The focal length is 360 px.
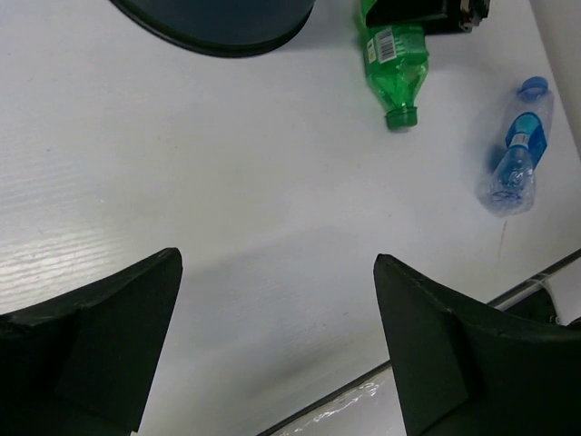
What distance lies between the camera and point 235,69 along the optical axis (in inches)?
13.01

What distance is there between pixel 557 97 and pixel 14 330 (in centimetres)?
71.1

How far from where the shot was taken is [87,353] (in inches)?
3.30

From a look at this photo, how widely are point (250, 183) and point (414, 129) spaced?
0.710 feet

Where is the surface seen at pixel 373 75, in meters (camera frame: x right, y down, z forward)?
(0.089, -0.156, 0.382)

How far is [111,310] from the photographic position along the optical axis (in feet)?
0.309

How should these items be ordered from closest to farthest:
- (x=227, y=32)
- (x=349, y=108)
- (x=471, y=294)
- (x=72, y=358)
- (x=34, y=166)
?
(x=72, y=358)
(x=34, y=166)
(x=227, y=32)
(x=349, y=108)
(x=471, y=294)

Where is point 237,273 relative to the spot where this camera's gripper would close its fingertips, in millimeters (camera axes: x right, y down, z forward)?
(-39, 28, 153)

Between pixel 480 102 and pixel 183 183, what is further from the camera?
pixel 480 102

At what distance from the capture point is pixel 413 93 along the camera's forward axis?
384 millimetres

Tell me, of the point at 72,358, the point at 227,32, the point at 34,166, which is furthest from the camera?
the point at 227,32

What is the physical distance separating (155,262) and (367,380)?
27.9 centimetres

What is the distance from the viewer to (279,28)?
33.5cm

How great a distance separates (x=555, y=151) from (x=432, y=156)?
0.833 ft

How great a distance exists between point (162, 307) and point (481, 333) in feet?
0.346

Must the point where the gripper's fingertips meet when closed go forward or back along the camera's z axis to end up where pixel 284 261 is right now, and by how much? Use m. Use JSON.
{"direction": "forward", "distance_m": 0.173}

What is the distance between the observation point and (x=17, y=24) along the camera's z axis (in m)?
0.261

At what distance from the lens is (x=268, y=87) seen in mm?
342

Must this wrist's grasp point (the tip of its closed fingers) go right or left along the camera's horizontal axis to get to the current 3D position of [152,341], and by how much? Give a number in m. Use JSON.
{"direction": "left", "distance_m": 0.042}

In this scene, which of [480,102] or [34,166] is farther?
[480,102]

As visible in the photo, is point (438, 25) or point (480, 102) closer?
point (438, 25)

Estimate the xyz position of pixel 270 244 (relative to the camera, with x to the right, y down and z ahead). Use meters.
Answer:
(-0.017, 0.021, 0.319)

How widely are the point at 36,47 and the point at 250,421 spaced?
1.094 feet

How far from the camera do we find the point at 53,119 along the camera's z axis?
26.2cm

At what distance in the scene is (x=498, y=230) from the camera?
1.478 feet

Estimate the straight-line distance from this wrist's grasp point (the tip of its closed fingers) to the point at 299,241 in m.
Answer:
0.183

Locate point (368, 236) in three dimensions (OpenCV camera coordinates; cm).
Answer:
(7.9, 1.6, 36.4)
